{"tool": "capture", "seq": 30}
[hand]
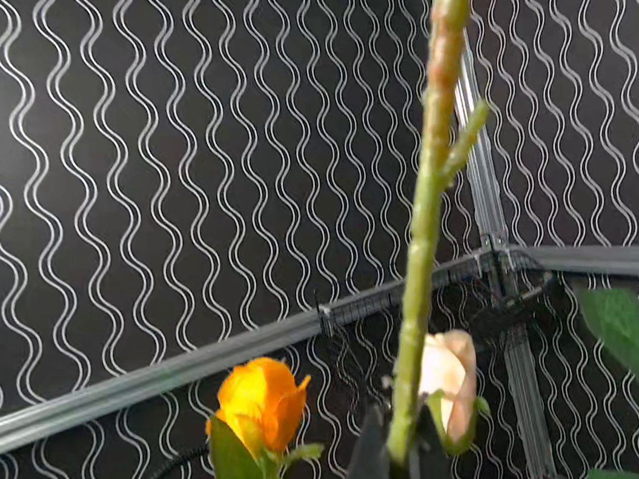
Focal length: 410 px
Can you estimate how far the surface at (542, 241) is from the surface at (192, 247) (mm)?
About 559 millimeters.
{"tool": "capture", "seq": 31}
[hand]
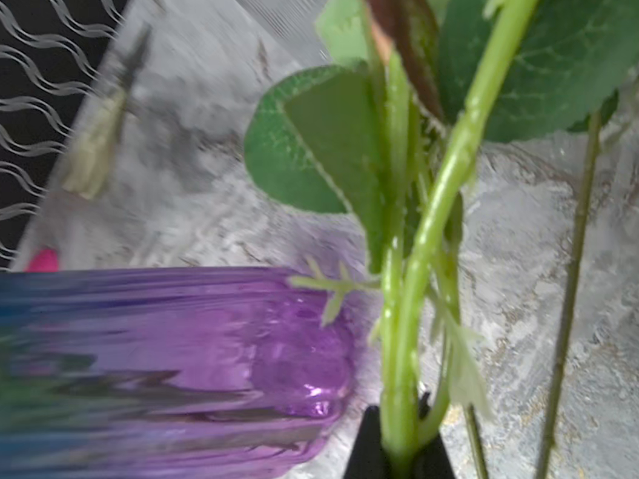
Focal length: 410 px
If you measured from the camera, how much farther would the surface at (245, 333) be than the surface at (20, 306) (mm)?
About 43 millimeters.
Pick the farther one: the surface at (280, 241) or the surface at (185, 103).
The surface at (185, 103).
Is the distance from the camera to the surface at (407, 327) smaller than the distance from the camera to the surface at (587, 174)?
Yes.
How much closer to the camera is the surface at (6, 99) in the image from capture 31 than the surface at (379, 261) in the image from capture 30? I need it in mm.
127 millimeters.
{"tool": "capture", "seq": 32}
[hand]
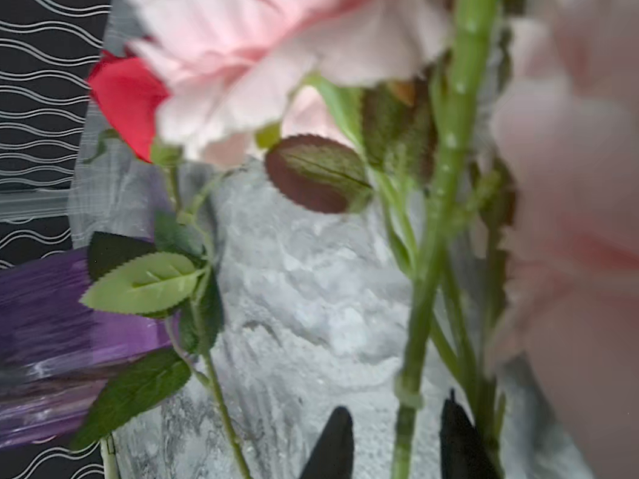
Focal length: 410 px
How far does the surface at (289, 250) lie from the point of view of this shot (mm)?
About 181 millimeters.
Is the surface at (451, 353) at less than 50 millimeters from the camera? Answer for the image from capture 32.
No.
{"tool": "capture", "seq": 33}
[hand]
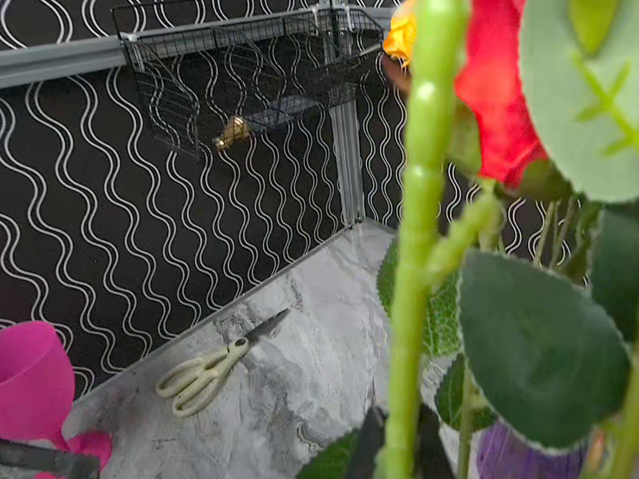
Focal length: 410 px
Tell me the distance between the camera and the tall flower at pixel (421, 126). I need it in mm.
About 51 millimeters.
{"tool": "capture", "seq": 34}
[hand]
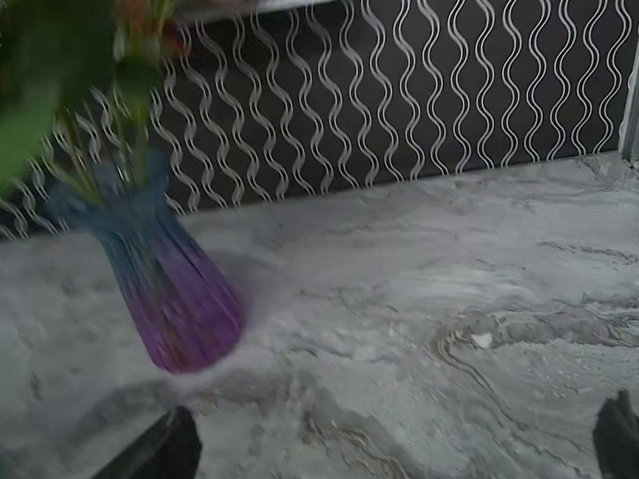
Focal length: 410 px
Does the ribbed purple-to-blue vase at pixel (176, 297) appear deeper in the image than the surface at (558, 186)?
No.
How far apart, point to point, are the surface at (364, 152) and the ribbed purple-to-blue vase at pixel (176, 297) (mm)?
About 381 millimeters.
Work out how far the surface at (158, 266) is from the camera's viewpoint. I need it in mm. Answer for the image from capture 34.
About 429 millimeters.
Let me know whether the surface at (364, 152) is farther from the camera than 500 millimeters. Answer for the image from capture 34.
Yes.
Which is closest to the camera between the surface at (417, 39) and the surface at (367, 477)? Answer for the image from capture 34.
The surface at (367, 477).
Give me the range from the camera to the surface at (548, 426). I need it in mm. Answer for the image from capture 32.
About 92 millimeters.
